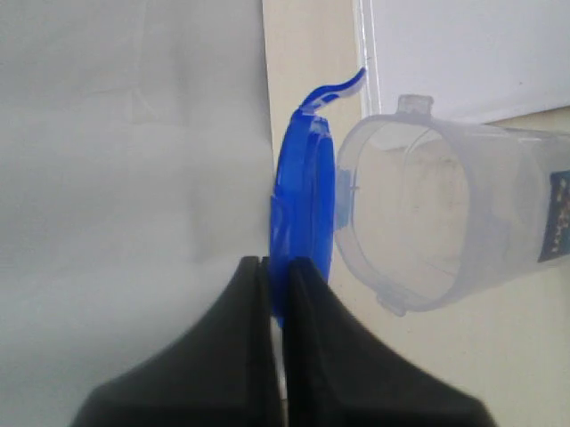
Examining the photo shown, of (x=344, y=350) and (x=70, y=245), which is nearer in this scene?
(x=344, y=350)

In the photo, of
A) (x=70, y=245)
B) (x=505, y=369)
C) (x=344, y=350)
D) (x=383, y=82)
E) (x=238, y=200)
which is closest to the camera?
(x=344, y=350)

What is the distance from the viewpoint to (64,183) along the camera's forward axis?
48.5 cm

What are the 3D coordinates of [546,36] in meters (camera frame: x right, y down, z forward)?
(0.162, -0.097, 0.273)

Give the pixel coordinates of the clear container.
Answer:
(445, 241)

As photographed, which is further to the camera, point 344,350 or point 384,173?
point 384,173

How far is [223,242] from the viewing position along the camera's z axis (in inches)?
22.71

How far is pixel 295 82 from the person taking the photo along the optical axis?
540mm

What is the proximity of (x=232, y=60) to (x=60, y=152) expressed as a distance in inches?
9.67

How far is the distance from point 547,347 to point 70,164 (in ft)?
1.554

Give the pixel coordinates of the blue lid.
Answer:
(303, 205)

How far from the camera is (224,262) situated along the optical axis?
57.7cm

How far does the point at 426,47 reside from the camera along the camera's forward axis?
14.02 inches

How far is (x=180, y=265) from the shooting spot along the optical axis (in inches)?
21.54

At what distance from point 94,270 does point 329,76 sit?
1.114 feet

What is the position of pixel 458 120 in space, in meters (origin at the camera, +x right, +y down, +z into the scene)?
(0.132, -0.055, 0.334)

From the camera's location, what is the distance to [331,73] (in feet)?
1.553

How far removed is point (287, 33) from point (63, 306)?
409mm

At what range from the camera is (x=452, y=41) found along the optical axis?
333mm
